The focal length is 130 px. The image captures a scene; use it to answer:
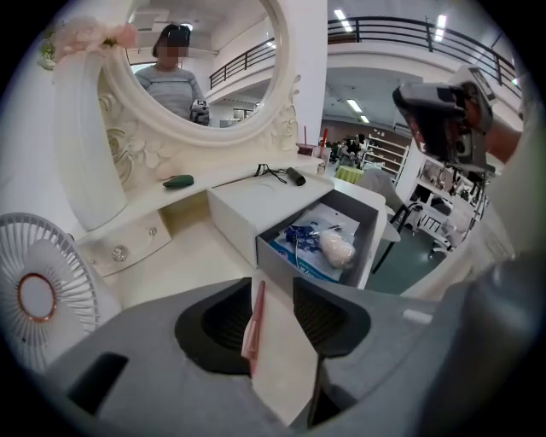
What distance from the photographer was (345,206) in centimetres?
28.1

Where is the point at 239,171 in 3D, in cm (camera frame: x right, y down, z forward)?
(-7.5, -9.7, 27.8)

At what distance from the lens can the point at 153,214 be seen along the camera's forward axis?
0.170 metres

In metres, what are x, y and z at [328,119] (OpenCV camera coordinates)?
(2.277, -3.920, 4.302)

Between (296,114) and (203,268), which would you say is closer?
(203,268)

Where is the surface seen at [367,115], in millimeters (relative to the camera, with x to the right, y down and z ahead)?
(3539, -3703, 3418)

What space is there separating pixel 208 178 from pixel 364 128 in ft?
19.624

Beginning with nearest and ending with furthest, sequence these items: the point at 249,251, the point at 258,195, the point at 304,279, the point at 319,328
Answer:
1. the point at 319,328
2. the point at 304,279
3. the point at 249,251
4. the point at 258,195

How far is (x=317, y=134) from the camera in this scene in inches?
26.93

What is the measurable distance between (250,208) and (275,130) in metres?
0.372

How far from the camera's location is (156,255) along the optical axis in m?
0.179

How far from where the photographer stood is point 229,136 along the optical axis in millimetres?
302

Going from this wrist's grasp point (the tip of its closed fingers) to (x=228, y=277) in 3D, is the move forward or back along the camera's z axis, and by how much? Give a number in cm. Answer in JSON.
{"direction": "forward", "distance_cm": 5.9}

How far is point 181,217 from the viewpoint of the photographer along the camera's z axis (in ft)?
0.897

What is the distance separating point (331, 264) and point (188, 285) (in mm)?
208

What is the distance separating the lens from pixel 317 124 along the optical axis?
2.103ft

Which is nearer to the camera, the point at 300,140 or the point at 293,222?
the point at 293,222

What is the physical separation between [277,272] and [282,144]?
0.471m

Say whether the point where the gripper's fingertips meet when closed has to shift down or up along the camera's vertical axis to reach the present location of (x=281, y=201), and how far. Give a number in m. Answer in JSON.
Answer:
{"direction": "up", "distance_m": 0.075}

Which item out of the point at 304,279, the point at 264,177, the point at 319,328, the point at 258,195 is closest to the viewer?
the point at 319,328

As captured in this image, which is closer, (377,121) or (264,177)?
(264,177)

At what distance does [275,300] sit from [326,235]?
11.6 centimetres

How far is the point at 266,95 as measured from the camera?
1.140 feet

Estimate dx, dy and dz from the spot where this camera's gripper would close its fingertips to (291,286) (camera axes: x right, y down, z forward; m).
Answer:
(0.015, 0.031, 0.030)

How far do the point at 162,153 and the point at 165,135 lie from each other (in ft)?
0.133

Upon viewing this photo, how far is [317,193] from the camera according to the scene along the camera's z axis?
0.820 feet

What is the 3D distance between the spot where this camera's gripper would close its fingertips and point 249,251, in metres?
0.075
